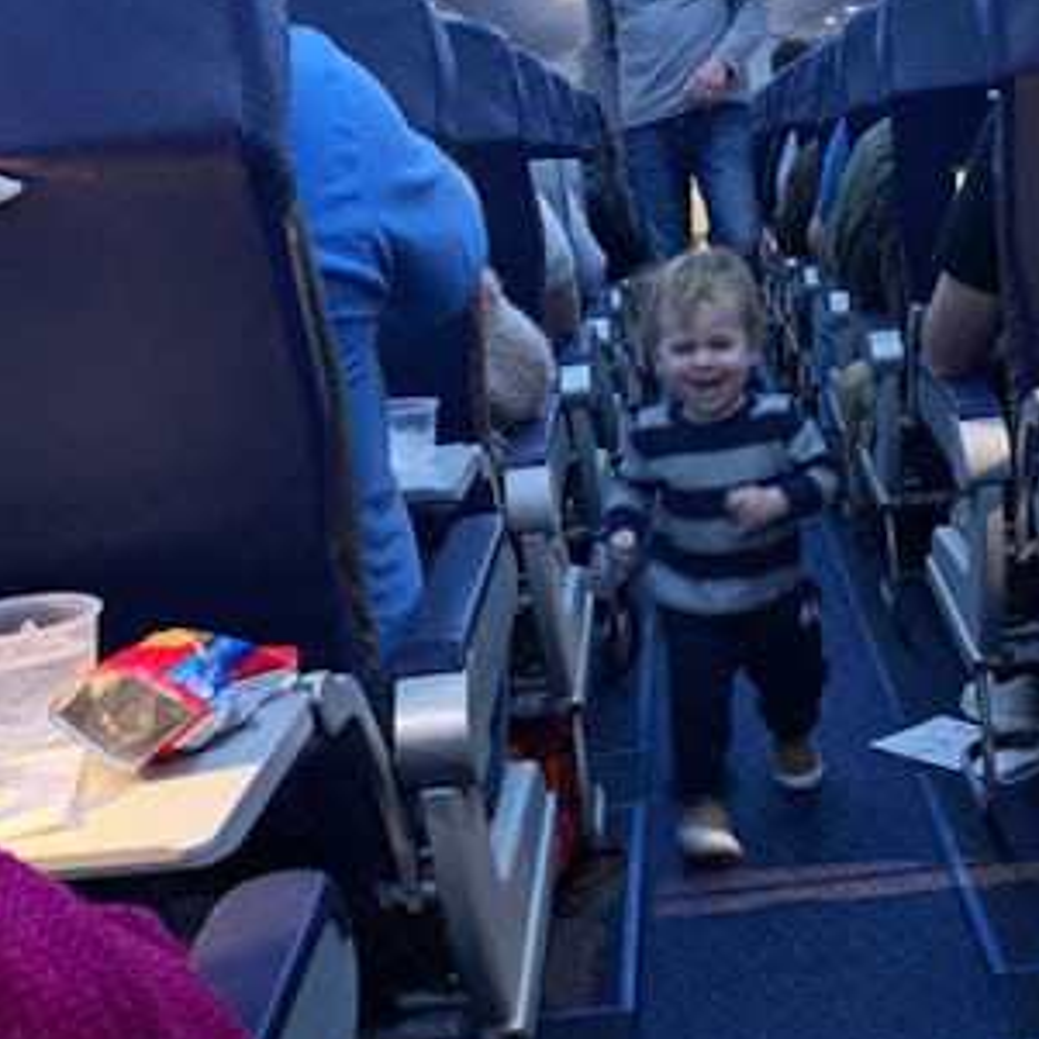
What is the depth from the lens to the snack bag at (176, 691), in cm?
106.8
